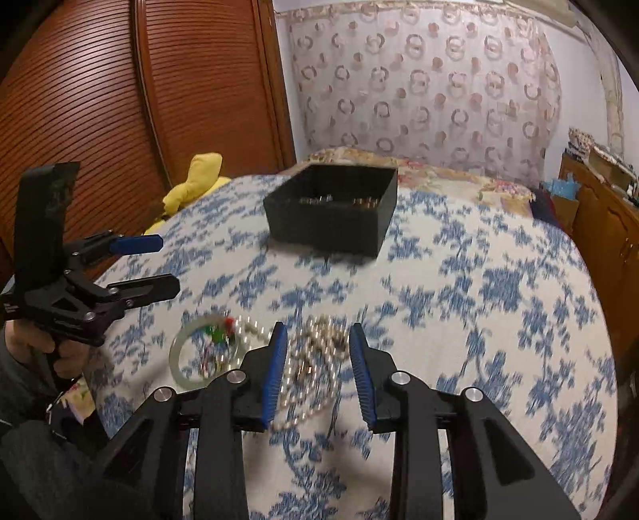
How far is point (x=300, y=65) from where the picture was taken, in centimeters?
165.7 centimeters
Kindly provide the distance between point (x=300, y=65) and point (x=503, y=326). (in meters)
2.444 meters
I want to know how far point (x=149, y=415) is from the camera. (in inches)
2.1 inches
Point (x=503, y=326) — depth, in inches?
6.3 inches
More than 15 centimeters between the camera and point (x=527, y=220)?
Yes
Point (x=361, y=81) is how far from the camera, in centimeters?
157.8 centimeters
